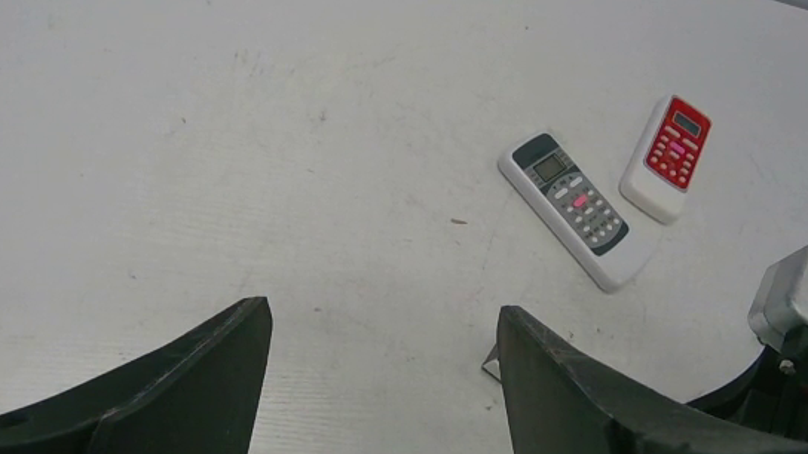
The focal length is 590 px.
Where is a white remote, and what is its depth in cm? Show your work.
Location: (657, 181)
Edge pixels: (637, 145), (693, 171)
Size in pixels = √((693 − 637)² + (171 − 145)²) = 62 px
Actual size ≈ 5.2 cm
Depth = focal length × actual size / size in pixels = 590 × 5.2 / 62 = 49.5 cm
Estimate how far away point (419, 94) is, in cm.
45.7
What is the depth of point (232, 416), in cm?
12.1
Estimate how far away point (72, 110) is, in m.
0.37
